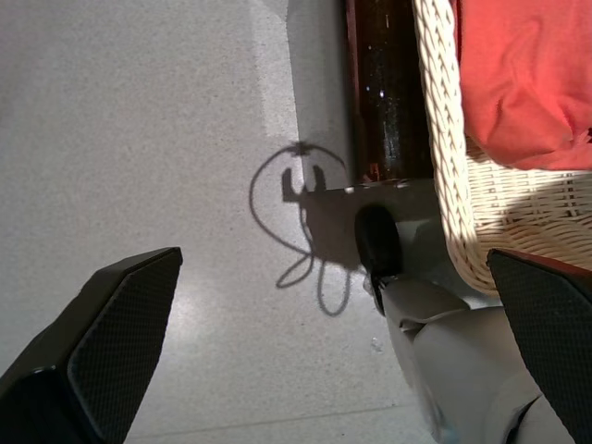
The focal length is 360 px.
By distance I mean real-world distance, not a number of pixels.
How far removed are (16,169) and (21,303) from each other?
22.6cm

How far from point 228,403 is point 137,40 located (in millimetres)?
581

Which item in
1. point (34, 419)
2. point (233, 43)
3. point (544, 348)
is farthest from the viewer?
point (233, 43)

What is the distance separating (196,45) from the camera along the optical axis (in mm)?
526

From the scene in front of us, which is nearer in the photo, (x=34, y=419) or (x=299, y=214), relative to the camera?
(x=34, y=419)

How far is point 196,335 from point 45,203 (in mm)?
325

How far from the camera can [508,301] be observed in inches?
3.87

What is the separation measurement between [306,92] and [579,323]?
47.8 cm

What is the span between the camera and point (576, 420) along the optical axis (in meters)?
0.076

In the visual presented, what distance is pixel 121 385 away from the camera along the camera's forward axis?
7.9 cm

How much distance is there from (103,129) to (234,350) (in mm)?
400

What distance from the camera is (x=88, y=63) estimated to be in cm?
54.9

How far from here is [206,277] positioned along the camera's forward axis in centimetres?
56.0

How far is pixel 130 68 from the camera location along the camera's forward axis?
542 millimetres

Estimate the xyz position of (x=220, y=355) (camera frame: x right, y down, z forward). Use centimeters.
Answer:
(-11.4, 20.8, 57.1)

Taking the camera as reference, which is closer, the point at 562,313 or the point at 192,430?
the point at 562,313

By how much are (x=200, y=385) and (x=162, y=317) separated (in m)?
0.548

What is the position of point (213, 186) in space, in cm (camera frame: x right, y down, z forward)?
(-11.9, -5.7, 54.3)

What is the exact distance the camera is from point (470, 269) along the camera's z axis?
215 mm

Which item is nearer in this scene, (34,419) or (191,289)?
(34,419)

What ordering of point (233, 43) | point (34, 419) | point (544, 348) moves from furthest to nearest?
point (233, 43) → point (544, 348) → point (34, 419)

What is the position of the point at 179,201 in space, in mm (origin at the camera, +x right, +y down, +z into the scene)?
(-172, -35, 553)

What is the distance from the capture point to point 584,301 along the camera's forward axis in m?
0.072
